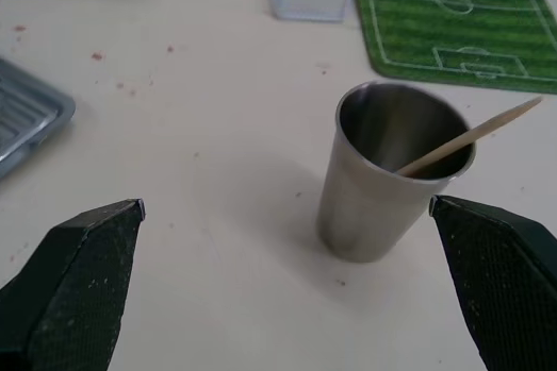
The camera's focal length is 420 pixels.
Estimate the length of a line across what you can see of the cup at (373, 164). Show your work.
Real size ~ 9.8 cm
Edges: (317, 223), (438, 99)
Size in pixels = sqrt((438 - 317)**2 + (223 - 99)**2) = 173 px
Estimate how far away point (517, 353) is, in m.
0.071
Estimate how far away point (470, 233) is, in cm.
8.8
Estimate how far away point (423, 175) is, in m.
0.216
